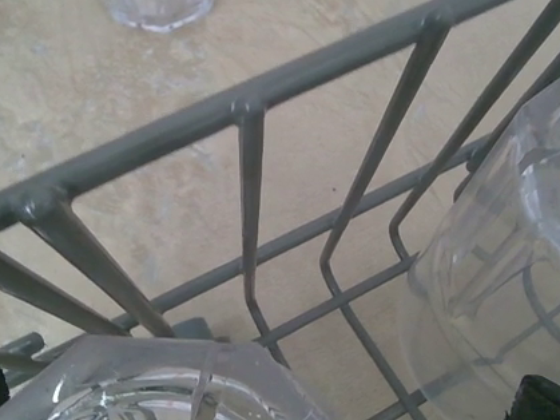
(1) What distance separates the dish rack near <270, 105> from the camera?
Solution: The depth at the dish rack near <270, 105> is 2.8 inches.
(2) Less than 20 inches from the camera: is that where pixel <274, 233> is? (Y/N)
Solution: Y
(3) which is deeper pixel <153, 129> or pixel <30, 333>
Solution: Looking at pixel <153, 129> and pixel <30, 333>, the one further back is pixel <30, 333>.
(4) What depth would a depth sensor at the camera report for pixel <194, 171>?
Solution: Pixel <194, 171> appears at a camera distance of 9.4 inches.
(5) Camera distance of pixel <429, 232>?
Solution: Measured from the camera, pixel <429, 232> is 9.3 inches away.
(6) Depth estimate for pixel <238, 75>, please.
Solution: The distance between the lens and pixel <238, 75> is 10.3 inches.
(7) Is pixel <161, 79> more than 7.3 inches from where the picture was taken? (Y/N)
Solution: Y
(8) How far off is the dish rack near <270, 105> from pixel <153, 129>?
Solution: Measured in 3D, the distance from pixel <153, 129> to the dish rack near <270, 105> is 0.6 inches.
